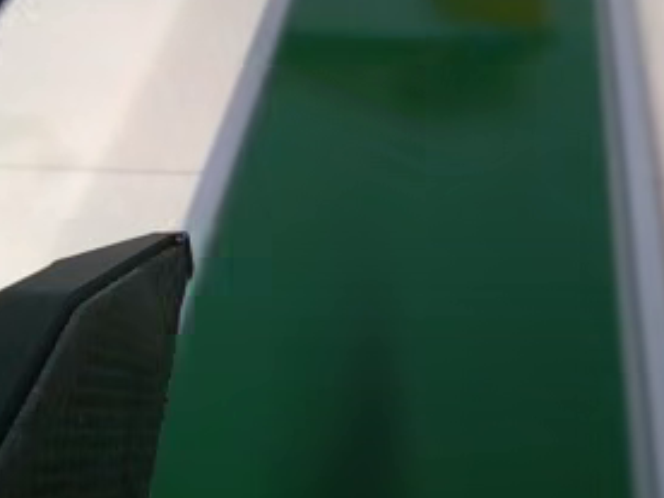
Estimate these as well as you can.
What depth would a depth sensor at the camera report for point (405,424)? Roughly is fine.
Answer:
6 inches.
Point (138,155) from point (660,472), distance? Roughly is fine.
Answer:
10 inches.
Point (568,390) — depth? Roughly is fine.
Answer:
6 inches.
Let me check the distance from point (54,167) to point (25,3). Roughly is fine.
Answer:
5 inches.
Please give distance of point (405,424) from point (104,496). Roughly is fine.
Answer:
3 inches.
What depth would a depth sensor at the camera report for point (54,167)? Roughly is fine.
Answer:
13 inches.
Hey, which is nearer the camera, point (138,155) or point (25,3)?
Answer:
Point (138,155).
